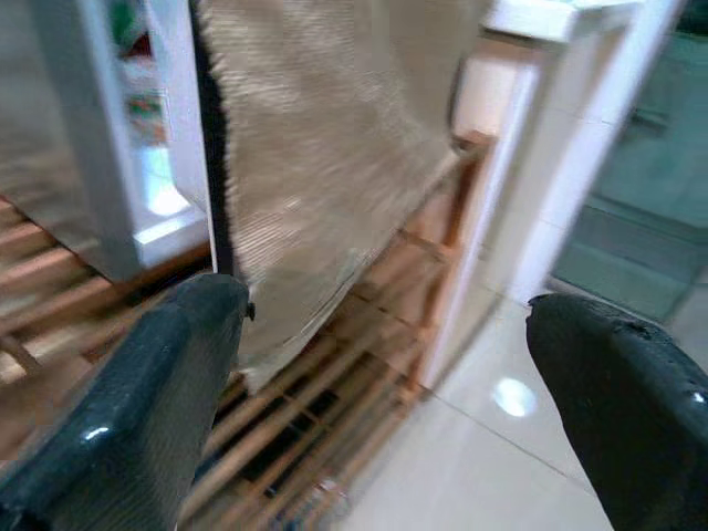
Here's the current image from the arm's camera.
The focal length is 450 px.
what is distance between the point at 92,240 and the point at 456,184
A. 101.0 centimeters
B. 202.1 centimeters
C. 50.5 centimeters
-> C
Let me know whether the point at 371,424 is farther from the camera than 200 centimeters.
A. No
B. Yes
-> A
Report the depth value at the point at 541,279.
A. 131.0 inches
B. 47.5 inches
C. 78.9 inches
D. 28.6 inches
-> B
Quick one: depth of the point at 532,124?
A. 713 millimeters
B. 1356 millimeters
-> A
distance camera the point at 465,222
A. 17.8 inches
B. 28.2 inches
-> B
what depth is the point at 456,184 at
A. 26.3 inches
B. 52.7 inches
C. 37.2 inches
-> A
